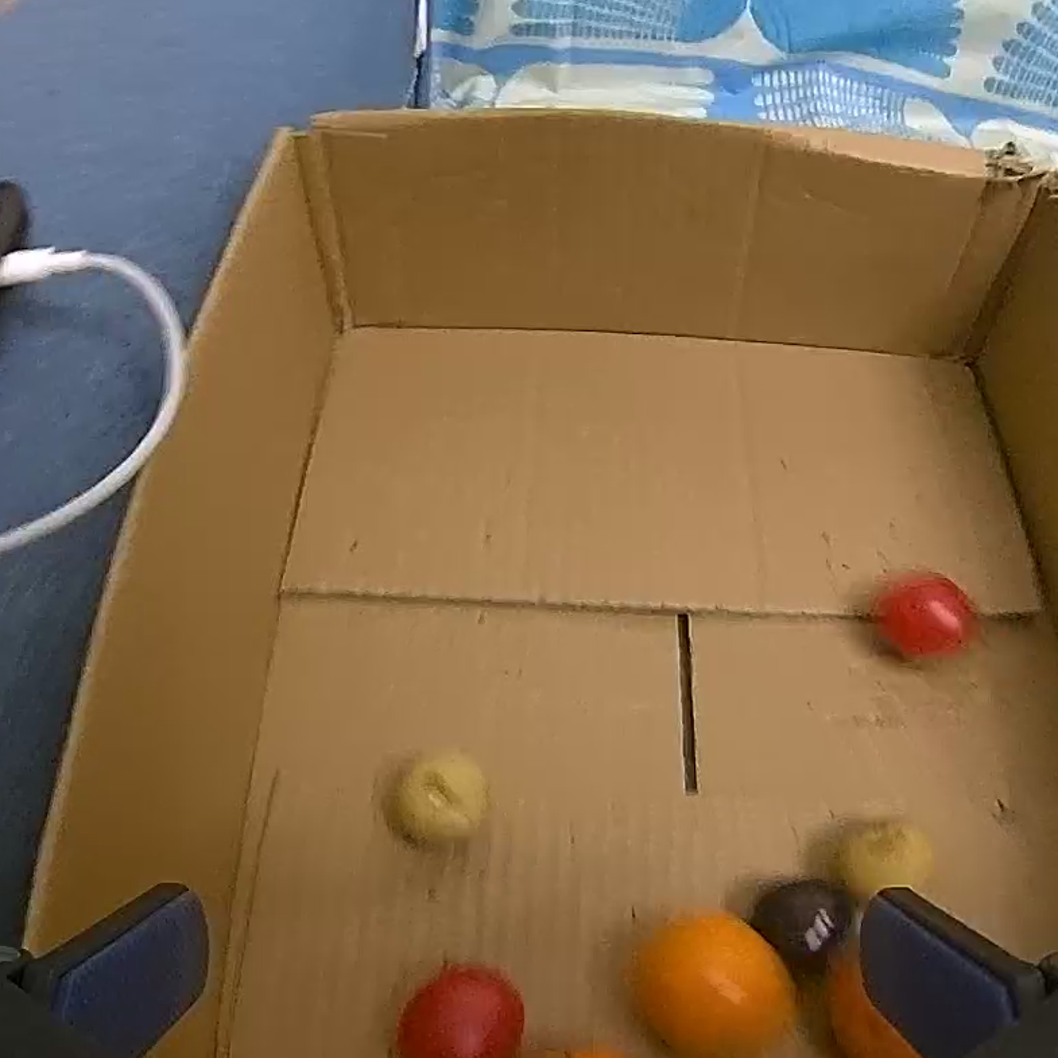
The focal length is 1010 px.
(1) Give me the width of the small orange fruit seen at 713,991, please.
Solution: 1.5 in
(2) How far does the camera sit from the cardboard box?
Solution: 14.4 in
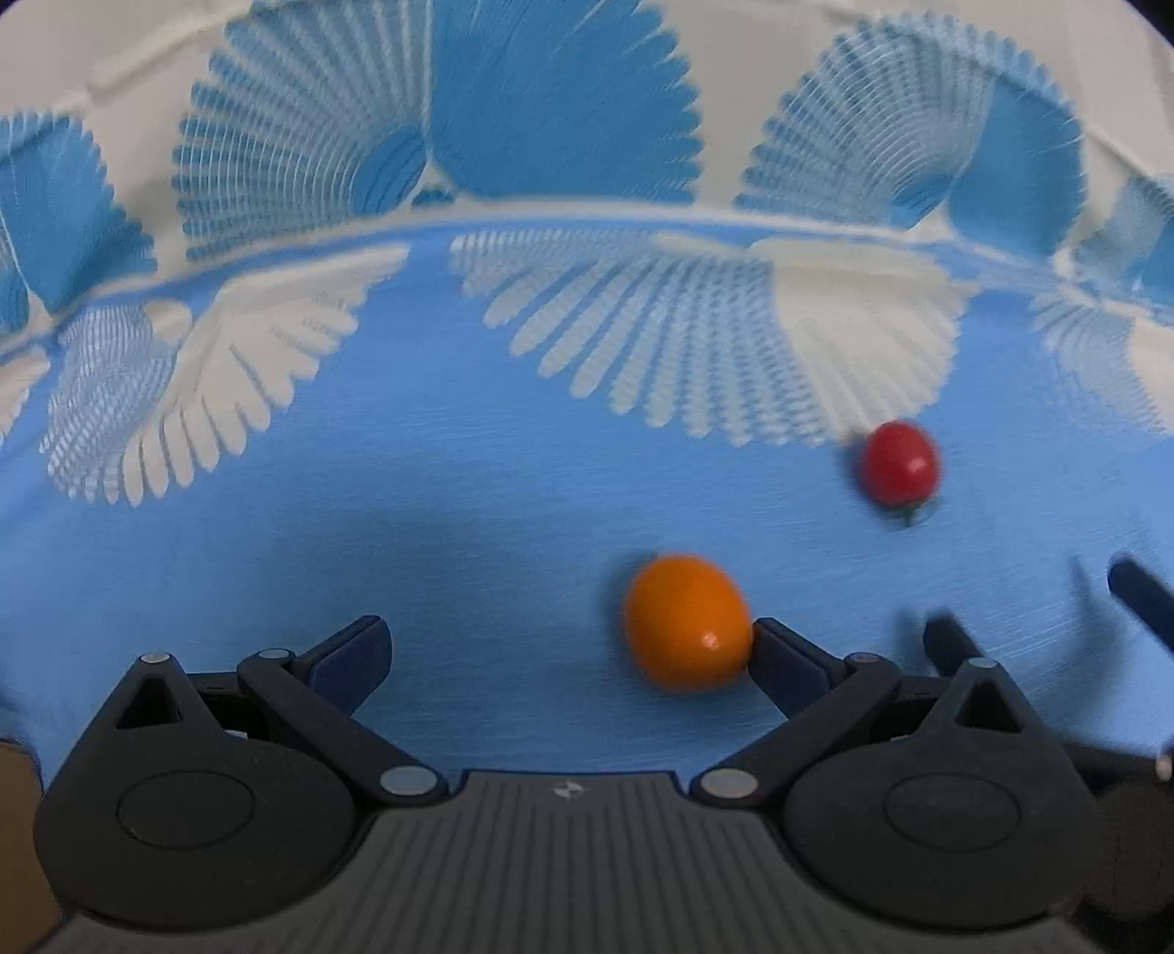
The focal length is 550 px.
(3) How far does the camera sit from the small dark red fruit seen at 899,461?
Solution: 6.6 in
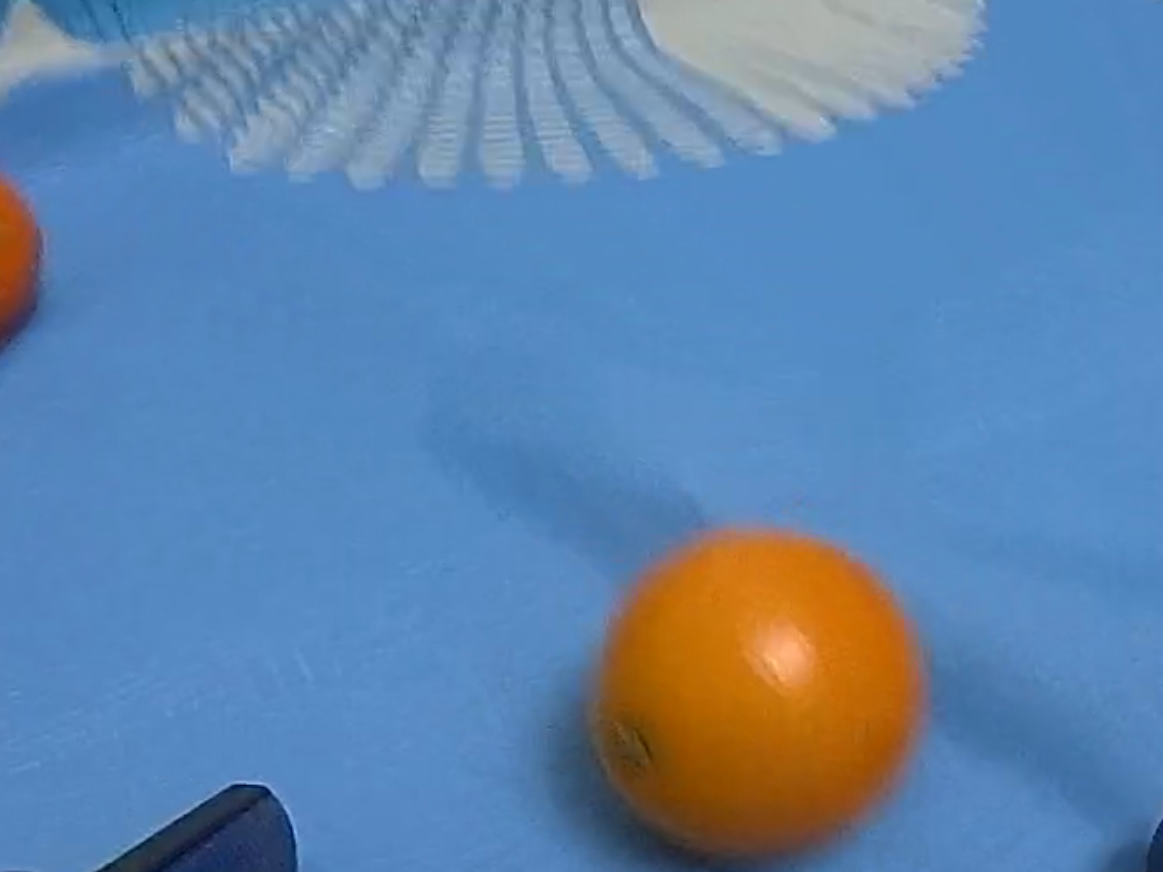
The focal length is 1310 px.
(4) How far does the camera sit from the orange seen at 759,692?
Solution: 5.3 in
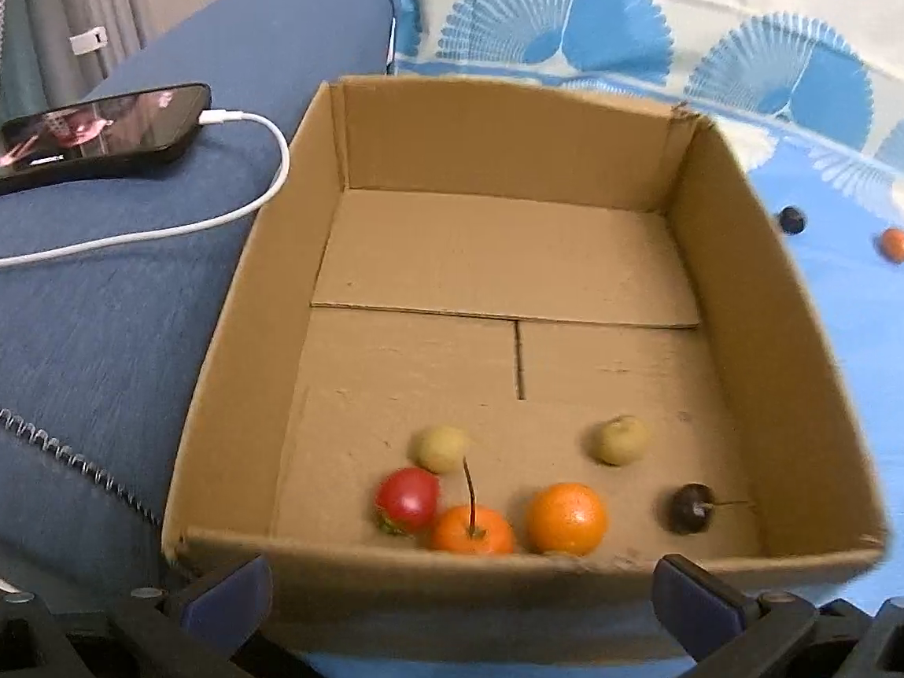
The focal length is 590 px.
(5) How far does the camera sit from the cardboard box?
Solution: 15.9 in
